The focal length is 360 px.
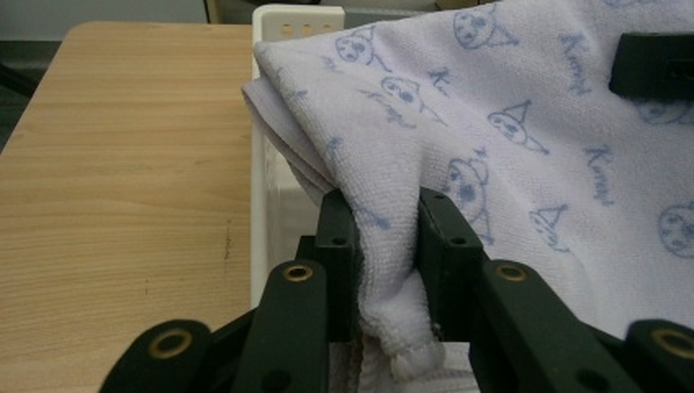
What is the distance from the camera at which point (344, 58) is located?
15.6 centimetres

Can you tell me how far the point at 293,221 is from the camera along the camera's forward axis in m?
0.227

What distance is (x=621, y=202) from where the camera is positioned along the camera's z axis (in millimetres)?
152

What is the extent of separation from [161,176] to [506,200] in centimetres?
22.0

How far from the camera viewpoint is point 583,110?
15.8cm

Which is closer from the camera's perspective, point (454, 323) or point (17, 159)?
point (454, 323)

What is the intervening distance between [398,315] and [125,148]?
0.252 meters

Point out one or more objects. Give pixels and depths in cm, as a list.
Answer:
- towel [509, 138]: 15.9 cm

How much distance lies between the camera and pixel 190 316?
18.9 cm

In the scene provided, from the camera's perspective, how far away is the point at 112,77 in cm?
30.5

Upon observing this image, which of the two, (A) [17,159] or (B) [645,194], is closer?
(B) [645,194]

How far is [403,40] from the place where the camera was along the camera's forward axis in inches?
6.48

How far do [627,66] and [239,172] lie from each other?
8.75 inches

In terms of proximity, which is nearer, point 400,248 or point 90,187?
point 400,248

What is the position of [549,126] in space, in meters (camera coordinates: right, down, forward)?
(0.093, -0.031, 0.161)

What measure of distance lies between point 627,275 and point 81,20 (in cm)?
145.0

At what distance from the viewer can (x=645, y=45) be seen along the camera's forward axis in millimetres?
124

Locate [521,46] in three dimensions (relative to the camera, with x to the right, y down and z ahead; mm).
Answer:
(81, -68, 161)
